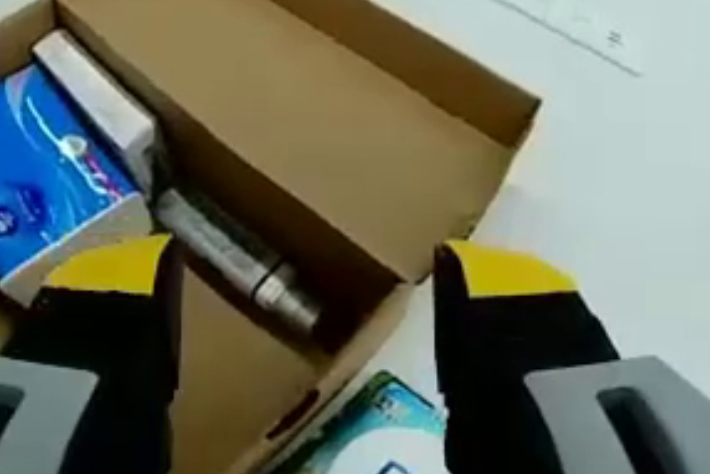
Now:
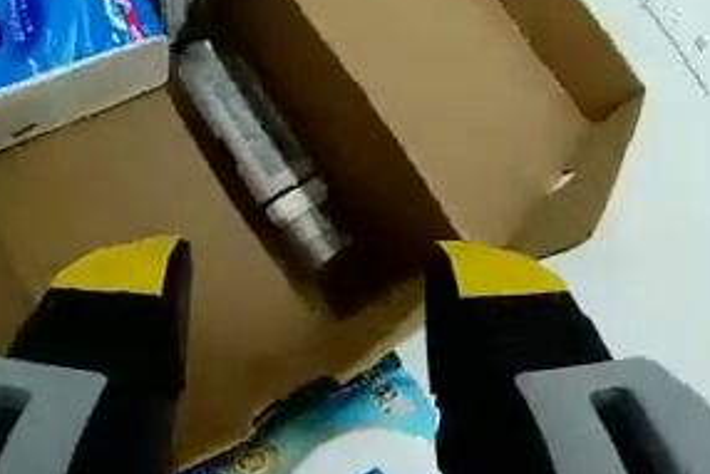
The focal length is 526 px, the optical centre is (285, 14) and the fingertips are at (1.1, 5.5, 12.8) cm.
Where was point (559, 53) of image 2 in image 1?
[460, 101]
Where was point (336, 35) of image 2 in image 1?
[252, 153]
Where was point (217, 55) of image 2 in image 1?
[182, 197]
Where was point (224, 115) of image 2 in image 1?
[200, 238]
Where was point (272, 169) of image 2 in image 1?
[247, 268]
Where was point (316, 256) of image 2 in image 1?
[305, 322]
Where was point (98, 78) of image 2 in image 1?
[97, 234]
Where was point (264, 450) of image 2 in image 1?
[301, 473]
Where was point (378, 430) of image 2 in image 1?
[382, 430]
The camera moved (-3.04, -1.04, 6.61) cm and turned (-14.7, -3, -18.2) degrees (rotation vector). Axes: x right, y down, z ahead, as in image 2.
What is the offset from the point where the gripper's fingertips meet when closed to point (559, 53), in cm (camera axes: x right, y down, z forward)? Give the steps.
Same point in image 1: (460, 101)
Lens distortion: too large to triangulate
Depth by eye ≈ 26.1 cm
Right of the camera ≈ 15.1 cm
Down from the camera ≈ 2.2 cm
Offset = (right, down, depth) − fingertips = (15.1, 2.2, 26.1) − (1.1, 5.5, 12.8) = (14.0, -3.3, 13.3) cm
Is that point where the fingertips would close? no
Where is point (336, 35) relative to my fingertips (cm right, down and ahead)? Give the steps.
Same point in image 1: (252, 153)
Lens distortion: small
With the camera's turn undone = (252, 153) rotated by (14.7, 3, 18.2) degrees = (260, 5)
Shift in x = 260 − 336 = -76 px
Pixels from centre = 260 − 285 = -25 px
Depth = (focal length × move right − pixels from centre × move ahead) / shift = (526 × (-3.04) − (-25) × 6.61) / (-76) = (-1599.04 − (-165.25)) / (-76) = -1433.79 / (-76) = 18.9 cm
Right of the camera = (x − centre x) × depth / focal length = (336 − 285) × 18.9 / 526 = 1.8 cm
Down from the camera = (y − centre y) × depth / focal length = (35 − 14) × 18.9 / 526 = 0.8 cm
Offset = (right, down, depth) − fingertips = (1.8, 0.8, 18.9) − (1.1, 5.5, 12.8) = (0.7, -4.7, 6.1) cm
Is that point where the fingertips would close? no
